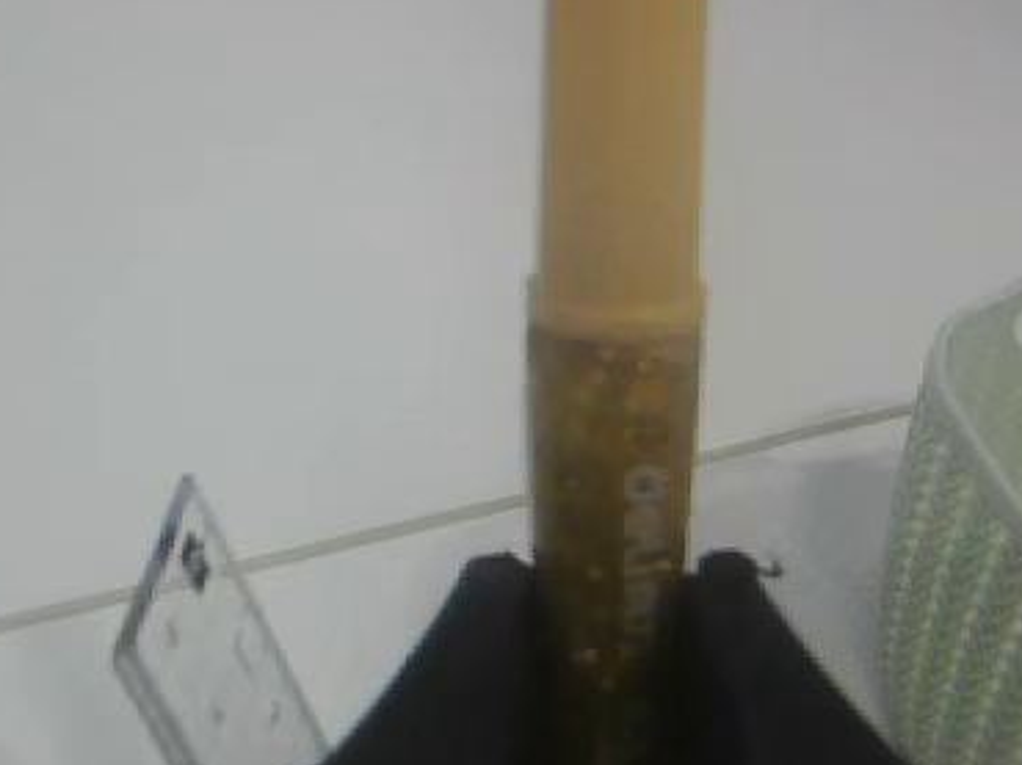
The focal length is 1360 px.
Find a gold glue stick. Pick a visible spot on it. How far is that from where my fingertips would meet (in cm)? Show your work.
Where the fingertips would meet: at (604, 653), depth: about 12.0 cm
Gold glue stick: at (620, 285), depth: about 10.0 cm
Ahead = object depth - fingertip depth = 10.0 - 12.0 = -2.0 cm
Right of the fingertips: about 0.1 cm
Down from the fingertips: about -3.2 cm
Total distance = sqrt(ahead^2 + right^2 + down^2) = sqrt((-2.0)^2 + 0.1^2 + (-3.2)^2) = 3.8 cm
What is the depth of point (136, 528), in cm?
31.4
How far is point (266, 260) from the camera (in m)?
0.402
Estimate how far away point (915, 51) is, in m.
0.587
